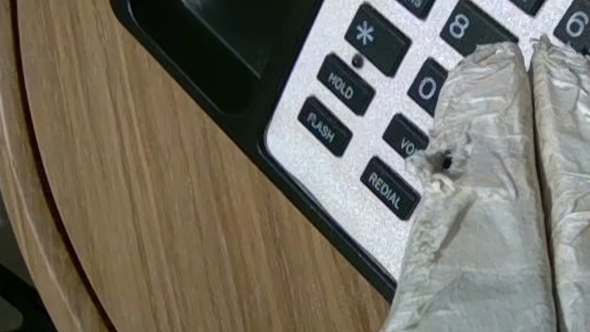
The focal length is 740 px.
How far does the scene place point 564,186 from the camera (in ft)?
0.279

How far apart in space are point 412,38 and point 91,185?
0.172 m

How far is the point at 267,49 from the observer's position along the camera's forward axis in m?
0.204

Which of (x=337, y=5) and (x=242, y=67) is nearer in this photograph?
(x=337, y=5)

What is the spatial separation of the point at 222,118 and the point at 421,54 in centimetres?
6.7

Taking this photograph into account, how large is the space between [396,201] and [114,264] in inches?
5.95

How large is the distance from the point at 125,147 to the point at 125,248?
0.036 metres

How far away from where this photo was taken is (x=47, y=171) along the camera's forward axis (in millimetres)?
311

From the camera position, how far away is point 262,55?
0.675 ft

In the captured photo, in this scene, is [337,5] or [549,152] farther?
[337,5]

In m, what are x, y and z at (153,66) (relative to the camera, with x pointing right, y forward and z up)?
(-0.047, 0.267, 0.034)

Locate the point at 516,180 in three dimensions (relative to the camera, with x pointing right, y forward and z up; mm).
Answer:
(26, 86, -2)

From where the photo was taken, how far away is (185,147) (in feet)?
0.864

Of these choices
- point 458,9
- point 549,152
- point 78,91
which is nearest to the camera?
point 549,152

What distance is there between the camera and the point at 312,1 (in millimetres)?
177

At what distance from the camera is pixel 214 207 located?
0.259 meters

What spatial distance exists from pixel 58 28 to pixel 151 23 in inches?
3.53

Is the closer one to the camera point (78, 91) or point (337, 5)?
point (337, 5)

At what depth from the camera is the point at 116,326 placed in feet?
0.951

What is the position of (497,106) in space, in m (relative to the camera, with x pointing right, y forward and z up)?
(0.028, 0.099, 0.008)

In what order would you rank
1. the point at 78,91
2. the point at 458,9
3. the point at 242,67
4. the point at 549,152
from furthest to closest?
the point at 78,91, the point at 242,67, the point at 458,9, the point at 549,152

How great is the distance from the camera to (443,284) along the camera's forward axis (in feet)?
0.255

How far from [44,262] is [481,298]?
0.838 ft
